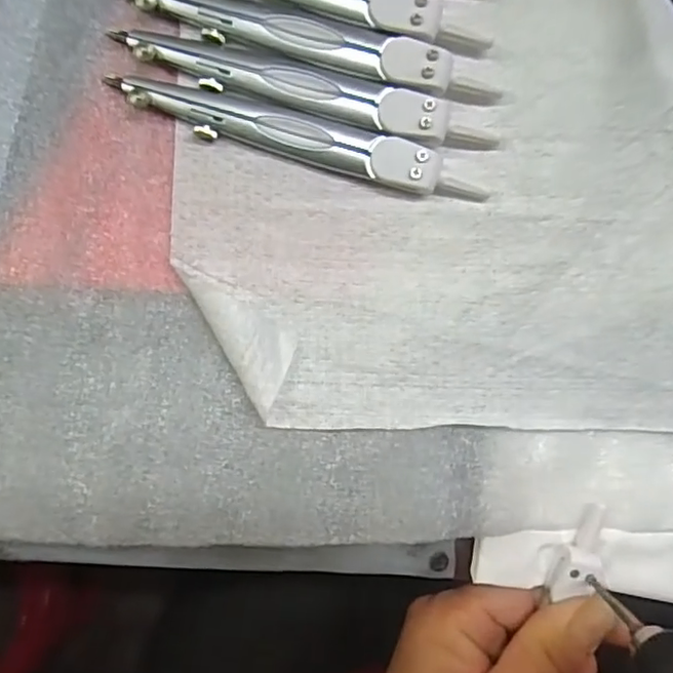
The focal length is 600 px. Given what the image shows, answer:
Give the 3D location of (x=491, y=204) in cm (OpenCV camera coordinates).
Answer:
(5.4, -4.6, 20.9)

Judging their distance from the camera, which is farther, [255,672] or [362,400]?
[255,672]

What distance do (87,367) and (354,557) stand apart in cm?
11.6

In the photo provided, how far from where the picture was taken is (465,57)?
0.206 meters

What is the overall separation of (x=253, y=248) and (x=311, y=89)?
0.056 metres

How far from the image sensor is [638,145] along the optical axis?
212 mm

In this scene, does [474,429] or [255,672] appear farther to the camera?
[255,672]

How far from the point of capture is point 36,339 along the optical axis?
0.199 metres

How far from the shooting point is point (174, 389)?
0.650 ft

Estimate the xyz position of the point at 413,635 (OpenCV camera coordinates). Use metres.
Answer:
(0.029, 0.110, 0.222)

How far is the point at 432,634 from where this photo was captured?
219 millimetres

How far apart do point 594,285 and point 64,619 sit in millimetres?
742

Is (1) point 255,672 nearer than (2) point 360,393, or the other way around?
(2) point 360,393

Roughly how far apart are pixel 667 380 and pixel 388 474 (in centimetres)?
11.1

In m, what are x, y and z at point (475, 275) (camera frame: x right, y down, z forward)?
(0.048, -0.021, 0.211)

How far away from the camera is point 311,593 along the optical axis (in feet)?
1.047

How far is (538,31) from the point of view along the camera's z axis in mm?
207

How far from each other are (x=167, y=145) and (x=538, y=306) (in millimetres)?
140

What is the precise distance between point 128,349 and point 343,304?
0.073 m

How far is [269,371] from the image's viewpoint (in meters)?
0.196

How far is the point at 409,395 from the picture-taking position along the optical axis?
0.204 meters
